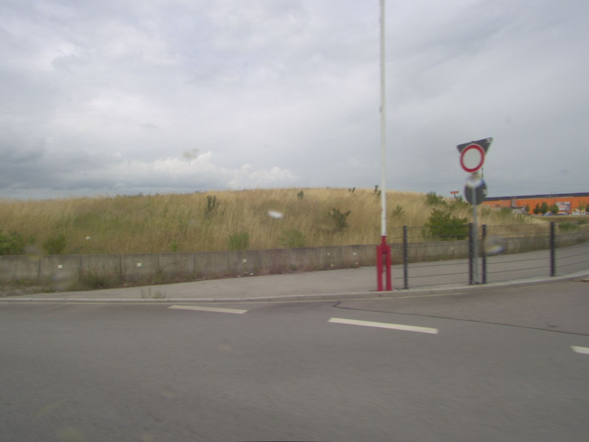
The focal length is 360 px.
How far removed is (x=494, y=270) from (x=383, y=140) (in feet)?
20.3

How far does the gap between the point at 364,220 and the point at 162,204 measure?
33.3ft

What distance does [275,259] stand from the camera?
11.1m

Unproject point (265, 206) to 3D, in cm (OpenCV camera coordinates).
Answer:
(-171, -84, 2135)

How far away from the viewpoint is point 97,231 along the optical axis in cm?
1380

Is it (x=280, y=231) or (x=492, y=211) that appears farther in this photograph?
(x=492, y=211)

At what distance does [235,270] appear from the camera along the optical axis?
10.6 metres

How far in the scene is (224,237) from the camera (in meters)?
14.2

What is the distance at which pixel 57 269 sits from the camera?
31.0 ft

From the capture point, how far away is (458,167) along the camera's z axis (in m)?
8.28

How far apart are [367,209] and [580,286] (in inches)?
509

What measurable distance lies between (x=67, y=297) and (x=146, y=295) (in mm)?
1646

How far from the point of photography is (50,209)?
15.0m

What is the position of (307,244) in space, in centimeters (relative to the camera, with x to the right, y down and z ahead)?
(46, 85, 1365)

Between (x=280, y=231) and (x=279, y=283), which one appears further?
(x=280, y=231)

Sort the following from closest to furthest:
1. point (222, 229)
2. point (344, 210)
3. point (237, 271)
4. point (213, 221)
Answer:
point (237, 271) < point (222, 229) < point (213, 221) < point (344, 210)

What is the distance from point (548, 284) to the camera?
28.0 ft

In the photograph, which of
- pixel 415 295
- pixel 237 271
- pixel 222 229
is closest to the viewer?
pixel 415 295

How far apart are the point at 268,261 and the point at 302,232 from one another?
10.8 ft

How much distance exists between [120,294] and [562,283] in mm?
9926

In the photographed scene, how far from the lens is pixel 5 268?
9242mm

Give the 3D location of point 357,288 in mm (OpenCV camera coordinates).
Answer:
(1413, 1459, 8164)

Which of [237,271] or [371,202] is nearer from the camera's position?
[237,271]
